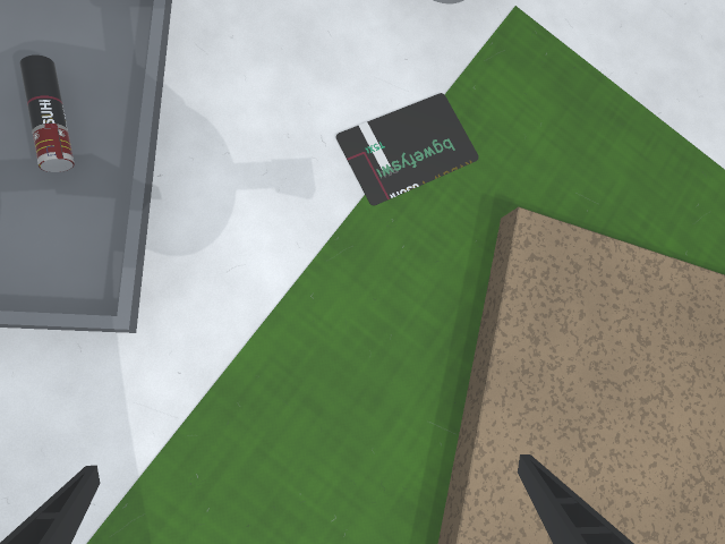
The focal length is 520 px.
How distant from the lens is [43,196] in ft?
0.94

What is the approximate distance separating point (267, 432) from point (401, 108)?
0.23 m

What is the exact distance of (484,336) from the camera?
12.72 inches

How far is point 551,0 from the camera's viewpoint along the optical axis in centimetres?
40.4

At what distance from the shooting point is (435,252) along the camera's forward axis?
338 millimetres

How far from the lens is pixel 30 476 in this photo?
0.854ft

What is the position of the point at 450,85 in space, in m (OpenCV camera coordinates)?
(0.061, -0.131, 0.368)

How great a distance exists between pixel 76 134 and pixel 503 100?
283 millimetres

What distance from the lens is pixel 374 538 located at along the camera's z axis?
29.3 centimetres

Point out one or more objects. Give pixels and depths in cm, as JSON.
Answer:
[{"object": "battery", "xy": [47, 113], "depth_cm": 28.0}, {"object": "box", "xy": [615, 392], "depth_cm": 31.9}, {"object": "card", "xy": [407, 149], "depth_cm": 34.8}]

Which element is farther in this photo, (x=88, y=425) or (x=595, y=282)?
(x=595, y=282)

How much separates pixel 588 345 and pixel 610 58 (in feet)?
0.75

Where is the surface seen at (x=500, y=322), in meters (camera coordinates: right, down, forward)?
(0.081, 0.030, 0.311)

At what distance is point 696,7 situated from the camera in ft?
1.43

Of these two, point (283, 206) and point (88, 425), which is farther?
point (283, 206)

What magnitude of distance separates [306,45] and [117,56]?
0.12 meters

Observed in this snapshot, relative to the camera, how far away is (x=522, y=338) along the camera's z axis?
312 millimetres
